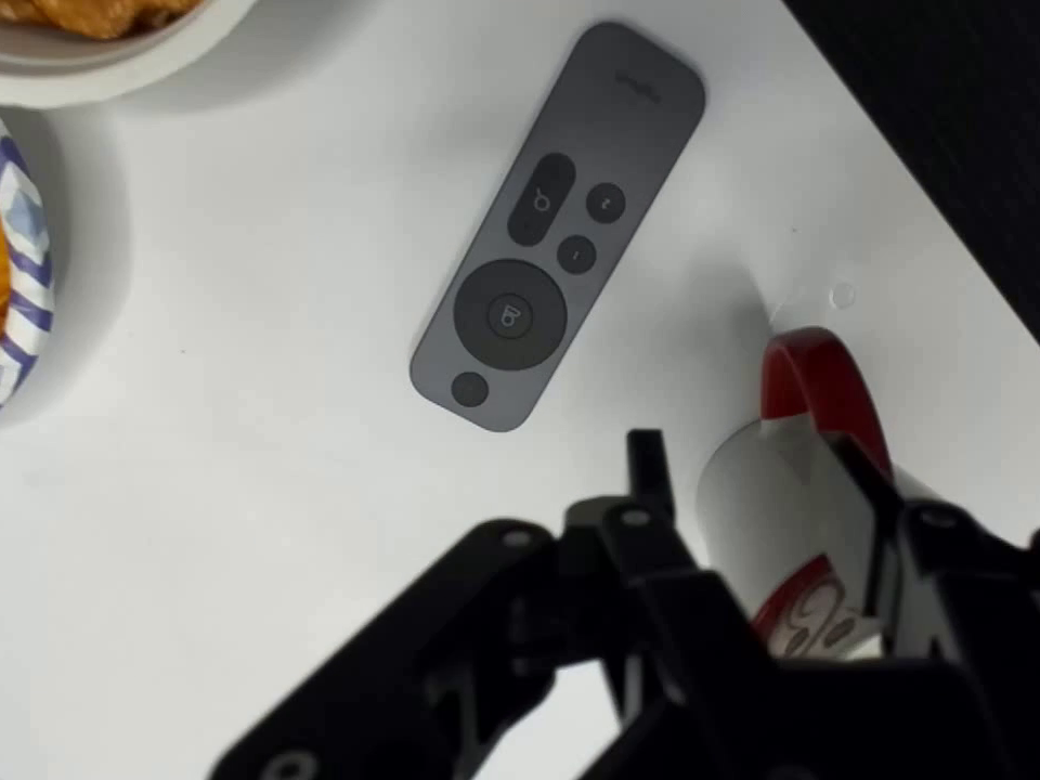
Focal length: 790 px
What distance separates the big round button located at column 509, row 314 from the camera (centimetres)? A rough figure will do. 28 cm
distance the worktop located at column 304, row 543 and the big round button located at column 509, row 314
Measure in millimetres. 122 mm
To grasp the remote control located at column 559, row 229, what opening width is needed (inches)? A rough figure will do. 2 in
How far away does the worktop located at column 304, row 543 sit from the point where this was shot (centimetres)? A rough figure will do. 31 cm
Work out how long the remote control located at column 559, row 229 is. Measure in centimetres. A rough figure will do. 15 cm
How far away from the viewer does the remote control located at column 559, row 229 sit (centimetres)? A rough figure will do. 27 cm
